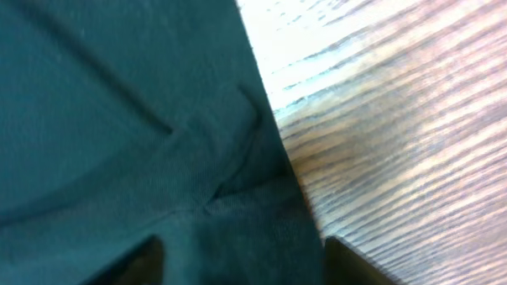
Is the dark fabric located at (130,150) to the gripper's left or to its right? left
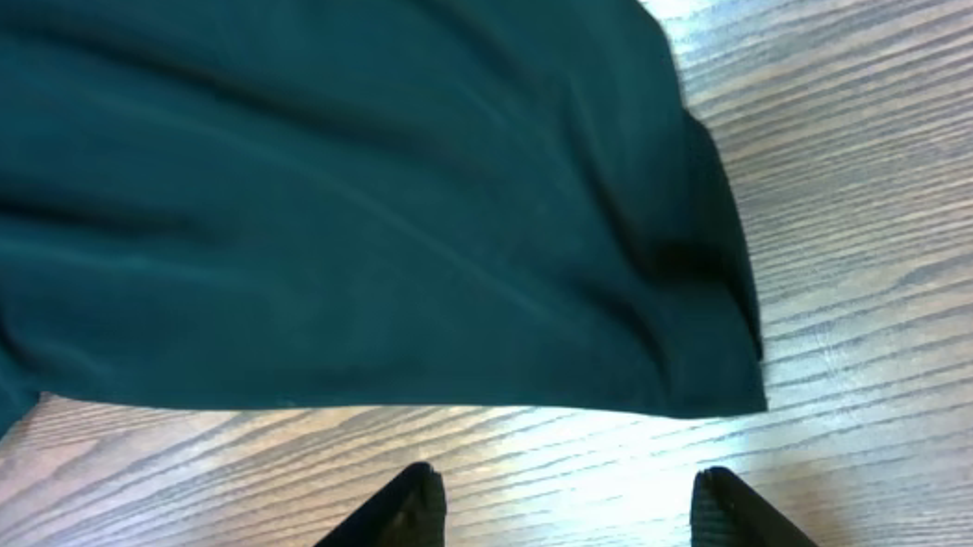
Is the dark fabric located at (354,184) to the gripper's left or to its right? left
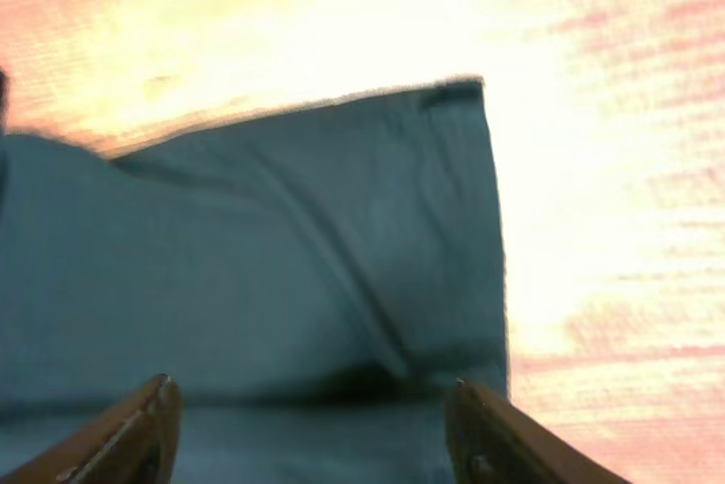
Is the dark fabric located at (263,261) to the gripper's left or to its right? left
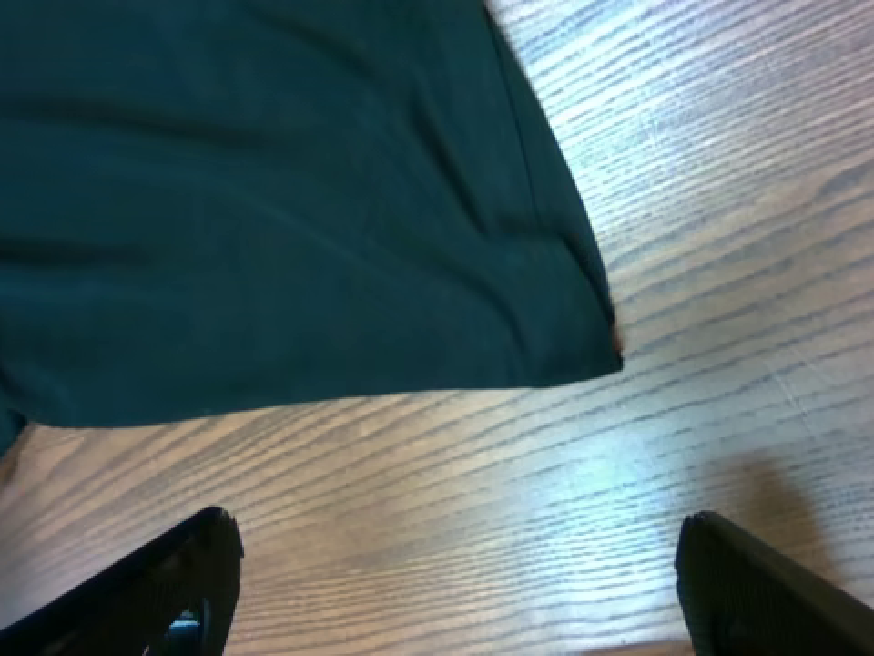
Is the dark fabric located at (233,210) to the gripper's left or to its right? left
